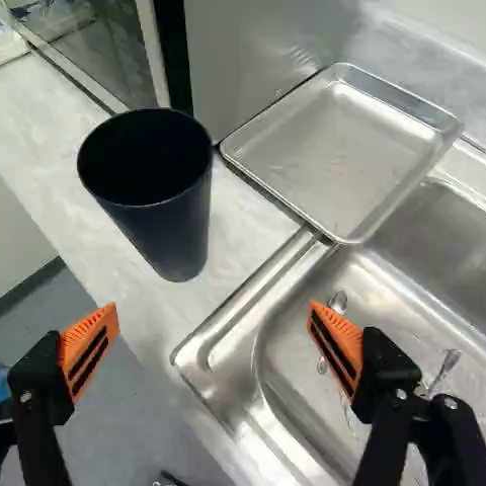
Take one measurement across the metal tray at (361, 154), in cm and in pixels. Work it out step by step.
Physical span ≈ 23.9 cm
Opposite edges: (287, 95), (408, 192)
Span in the image = √((408 − 287)² + (192 − 95)²) = 155 px
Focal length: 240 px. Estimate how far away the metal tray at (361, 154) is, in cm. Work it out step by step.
Distance from the camera = focal length × physical span ÷ span in the image = 240 × 23.9 ÷ 155 = 37.0 cm
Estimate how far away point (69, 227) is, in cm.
34.1
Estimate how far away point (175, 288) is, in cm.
29.9
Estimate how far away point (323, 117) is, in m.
0.404
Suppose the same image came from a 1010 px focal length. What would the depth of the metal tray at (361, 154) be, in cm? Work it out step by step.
Distance from the camera = focal length × physical span ÷ span in the image = 1010 × 23.9 ÷ 155 = 155.7 cm
